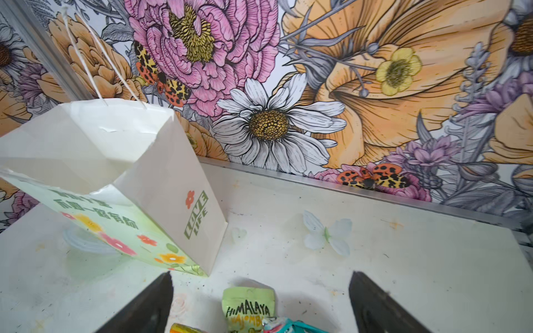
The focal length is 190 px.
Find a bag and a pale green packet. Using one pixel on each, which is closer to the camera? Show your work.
Bag: pixel (102, 158), depth: about 34.1 cm
Pale green packet: pixel (248, 304), depth: about 30.3 cm
Comparison: 30.3 < 34.1
Answer: pale green packet
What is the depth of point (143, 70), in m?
0.47
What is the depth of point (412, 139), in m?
0.36
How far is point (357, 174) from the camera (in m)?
0.46
